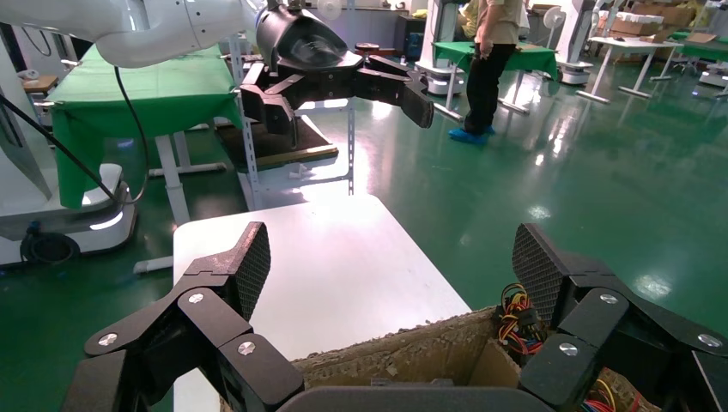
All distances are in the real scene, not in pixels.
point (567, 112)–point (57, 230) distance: 449 cm
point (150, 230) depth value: 203 cm
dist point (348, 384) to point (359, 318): 38 cm
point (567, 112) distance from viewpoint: 409 cm
